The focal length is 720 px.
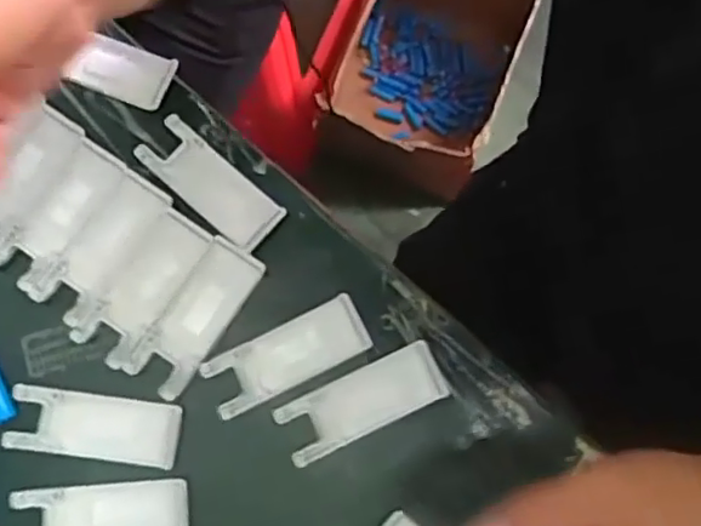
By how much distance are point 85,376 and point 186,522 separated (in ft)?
0.373

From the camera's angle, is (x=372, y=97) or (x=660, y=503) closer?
(x=660, y=503)

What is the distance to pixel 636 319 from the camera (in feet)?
2.242

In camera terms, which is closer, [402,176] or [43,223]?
[43,223]

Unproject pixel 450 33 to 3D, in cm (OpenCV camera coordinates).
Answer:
(18.8, -43.1, 135.0)

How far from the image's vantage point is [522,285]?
27.91 inches

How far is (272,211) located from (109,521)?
0.220 m

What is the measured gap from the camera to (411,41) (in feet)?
4.429

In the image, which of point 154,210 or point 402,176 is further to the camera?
point 402,176

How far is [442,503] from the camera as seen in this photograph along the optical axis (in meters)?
0.458

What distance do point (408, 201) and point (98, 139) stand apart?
35.04 inches

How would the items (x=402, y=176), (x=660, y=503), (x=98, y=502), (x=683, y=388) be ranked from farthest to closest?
1. (x=402, y=176)
2. (x=683, y=388)
3. (x=98, y=502)
4. (x=660, y=503)

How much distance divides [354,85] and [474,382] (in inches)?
38.72

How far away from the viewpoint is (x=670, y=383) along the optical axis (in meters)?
0.659

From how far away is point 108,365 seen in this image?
461mm

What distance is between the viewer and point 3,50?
31.8 centimetres

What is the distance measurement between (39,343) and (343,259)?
20.8 centimetres

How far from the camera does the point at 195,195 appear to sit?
484 mm

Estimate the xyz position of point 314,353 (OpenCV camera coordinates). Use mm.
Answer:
(-23, 59, 468)

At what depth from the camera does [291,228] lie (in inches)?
19.11

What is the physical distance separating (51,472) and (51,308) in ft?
0.344

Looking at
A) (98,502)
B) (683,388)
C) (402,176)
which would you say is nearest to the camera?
(98,502)

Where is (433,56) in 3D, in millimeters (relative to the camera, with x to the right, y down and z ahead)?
(156, -389, 1356)
